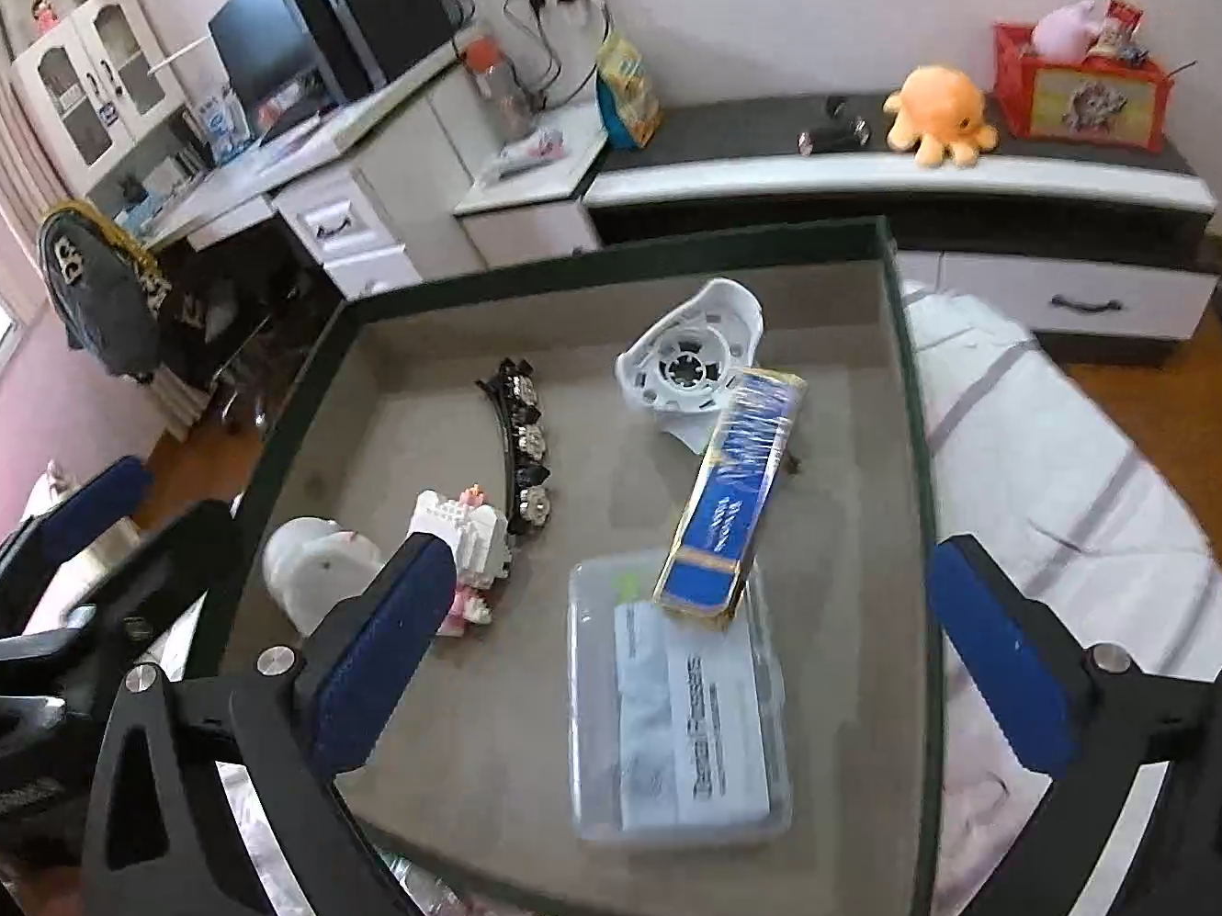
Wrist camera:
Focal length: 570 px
(1) which direction in depth does the black hair clip travel to get to the dark-rimmed tray at pixel (x=911, y=412): farther from the camera or closer to it?
Solution: closer
(2) Move the dark-rimmed tray at pixel (x=911, y=412), not the camera: which way, horizontally, gets it centred in the image?
Solution: left
(3) The white round toy is the target. Which way does the blue box at pixel (x=732, y=493) have to move in the image to reach it, right or left?
Solution: left
